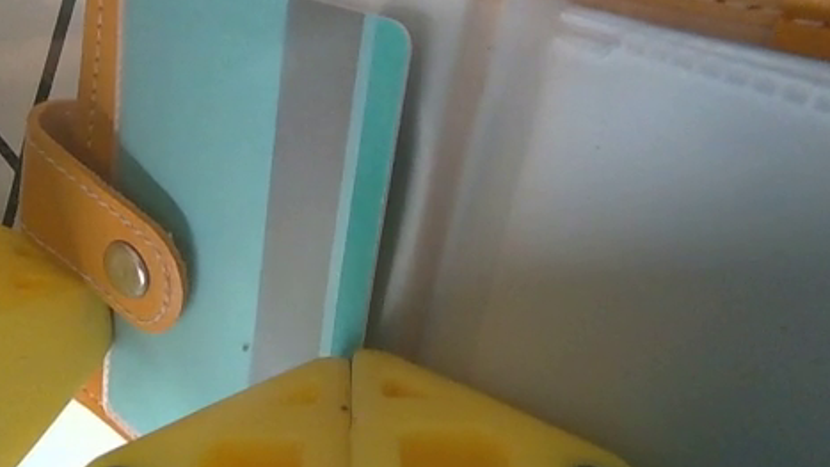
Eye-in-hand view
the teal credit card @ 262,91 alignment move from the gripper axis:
1.2 centimeters left and 3.6 centimeters up
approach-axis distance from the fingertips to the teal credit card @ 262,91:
1.8 centimeters
